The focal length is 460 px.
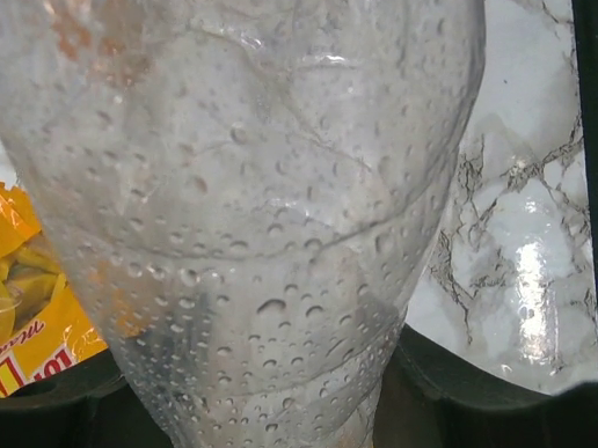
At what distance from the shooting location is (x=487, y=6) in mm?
316

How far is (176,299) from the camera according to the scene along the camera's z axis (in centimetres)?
6.1

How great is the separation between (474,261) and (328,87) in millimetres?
215

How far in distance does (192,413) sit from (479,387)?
5.0 centimetres

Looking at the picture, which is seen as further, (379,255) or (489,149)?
(489,149)

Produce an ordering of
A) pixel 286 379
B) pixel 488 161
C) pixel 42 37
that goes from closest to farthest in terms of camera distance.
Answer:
1. pixel 42 37
2. pixel 286 379
3. pixel 488 161

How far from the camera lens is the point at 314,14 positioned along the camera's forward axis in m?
0.053

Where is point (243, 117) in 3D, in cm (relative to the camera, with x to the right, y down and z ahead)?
(-0.6, -1.2, 5.3)

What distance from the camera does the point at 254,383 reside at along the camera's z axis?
0.072 metres

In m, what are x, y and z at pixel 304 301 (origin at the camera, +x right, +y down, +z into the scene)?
(0.001, 0.011, 0.063)

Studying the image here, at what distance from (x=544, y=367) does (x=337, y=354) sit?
188mm

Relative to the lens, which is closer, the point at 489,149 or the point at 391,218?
the point at 391,218

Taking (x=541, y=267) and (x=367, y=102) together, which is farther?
(x=541, y=267)

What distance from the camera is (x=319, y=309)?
0.214ft

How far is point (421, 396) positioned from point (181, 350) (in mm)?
39

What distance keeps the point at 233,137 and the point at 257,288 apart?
0.066ft

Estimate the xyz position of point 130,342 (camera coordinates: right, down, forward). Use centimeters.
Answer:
(-2.7, 1.9, 7.1)

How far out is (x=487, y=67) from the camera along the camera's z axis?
11.63 inches

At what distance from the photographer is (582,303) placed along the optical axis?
22.4cm

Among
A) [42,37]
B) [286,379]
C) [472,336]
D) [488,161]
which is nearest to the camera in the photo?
[42,37]

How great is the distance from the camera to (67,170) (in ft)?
0.178

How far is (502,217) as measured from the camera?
252 millimetres

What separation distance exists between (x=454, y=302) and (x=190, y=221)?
0.212m
